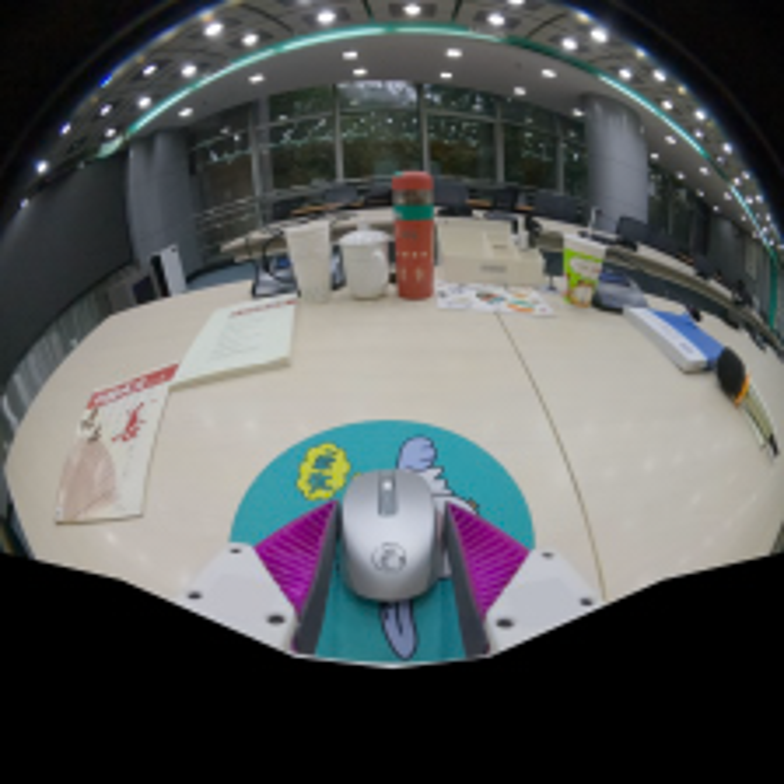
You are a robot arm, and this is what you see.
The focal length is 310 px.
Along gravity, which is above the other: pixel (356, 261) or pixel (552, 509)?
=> pixel (356, 261)
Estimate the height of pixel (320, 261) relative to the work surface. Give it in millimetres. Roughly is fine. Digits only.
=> 75
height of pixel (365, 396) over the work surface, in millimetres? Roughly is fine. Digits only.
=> 0
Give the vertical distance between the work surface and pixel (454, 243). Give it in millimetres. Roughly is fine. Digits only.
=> 69
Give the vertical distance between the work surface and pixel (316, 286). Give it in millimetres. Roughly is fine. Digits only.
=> 30
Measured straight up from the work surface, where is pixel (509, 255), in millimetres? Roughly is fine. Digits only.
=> 57
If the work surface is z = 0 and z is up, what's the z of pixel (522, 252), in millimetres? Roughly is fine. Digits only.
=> 65
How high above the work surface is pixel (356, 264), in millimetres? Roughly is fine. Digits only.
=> 67
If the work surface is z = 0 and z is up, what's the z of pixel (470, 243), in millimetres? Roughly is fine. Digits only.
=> 71
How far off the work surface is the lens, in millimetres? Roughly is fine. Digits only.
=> 200
